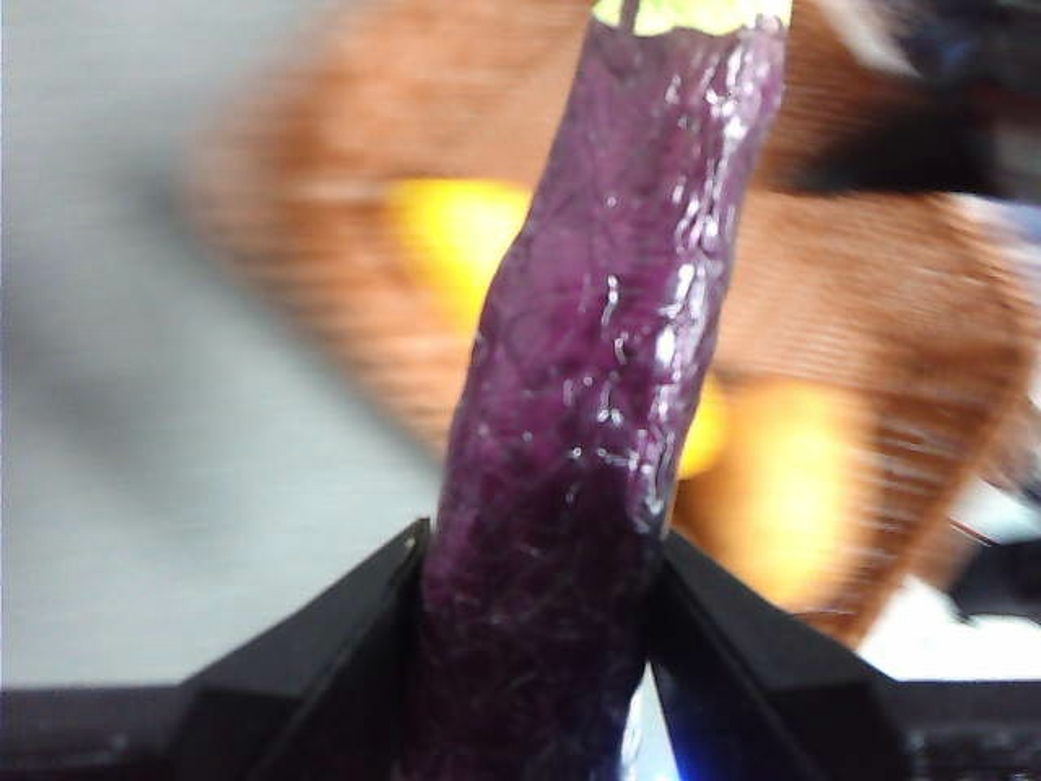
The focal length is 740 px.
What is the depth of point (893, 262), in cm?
37.3
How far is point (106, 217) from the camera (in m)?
0.33
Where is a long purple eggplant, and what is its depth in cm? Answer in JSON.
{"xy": [594, 345], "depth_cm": 9.8}
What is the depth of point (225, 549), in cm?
31.5
